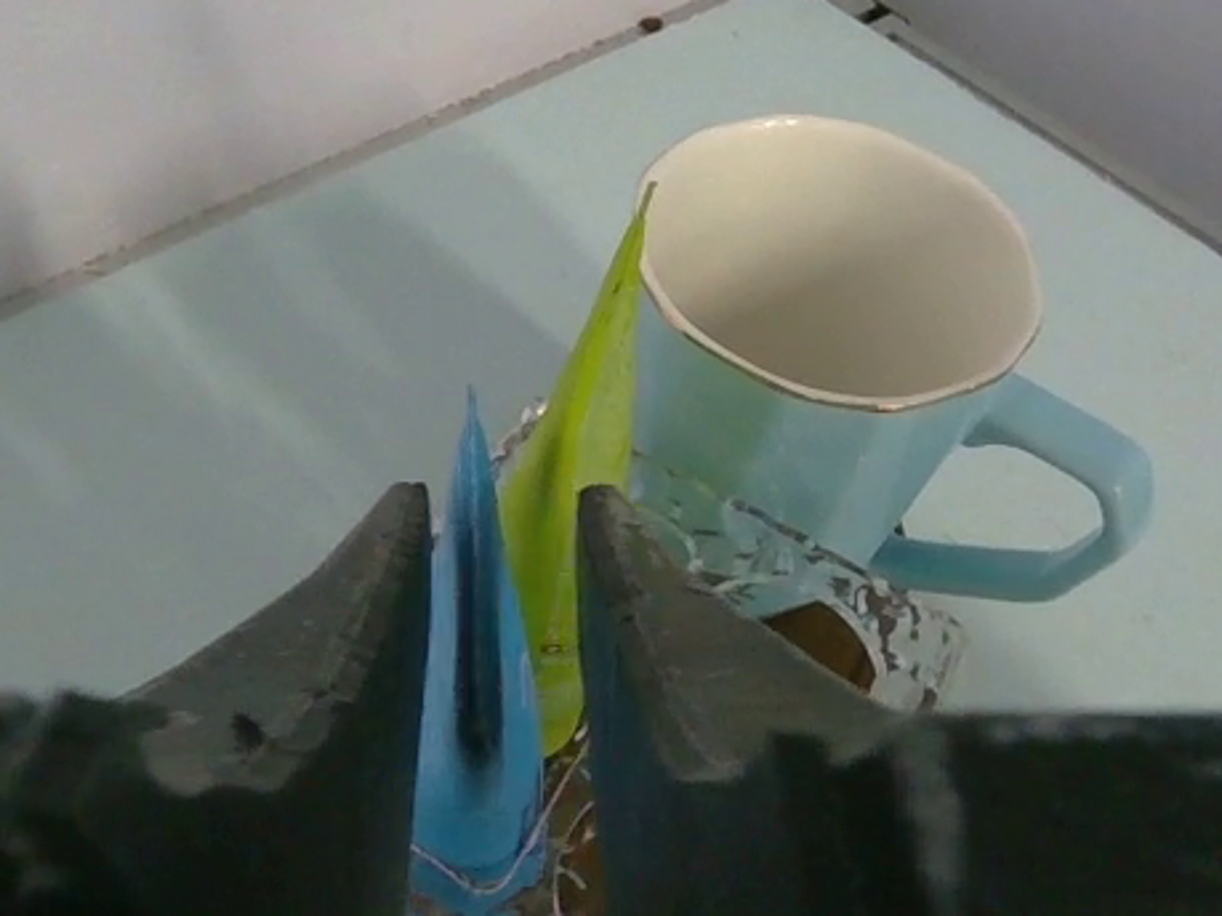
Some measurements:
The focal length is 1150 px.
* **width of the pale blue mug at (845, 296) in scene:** 10.8 centimetres.
